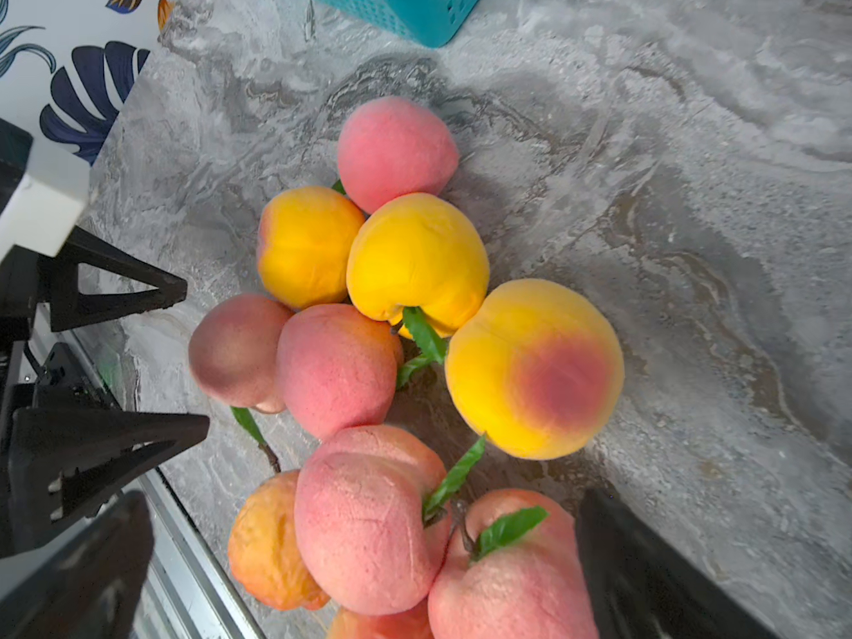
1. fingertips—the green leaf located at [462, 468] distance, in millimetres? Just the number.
114
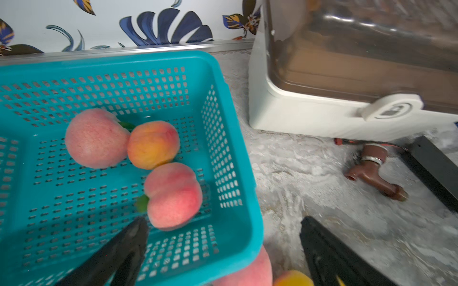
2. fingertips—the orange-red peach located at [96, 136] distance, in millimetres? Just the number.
206
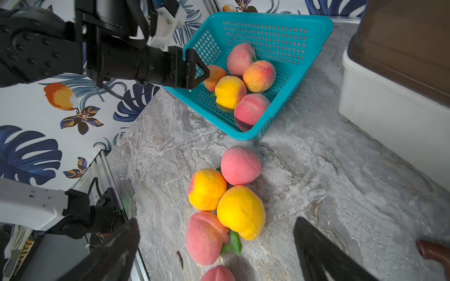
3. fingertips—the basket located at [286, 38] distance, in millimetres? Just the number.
390
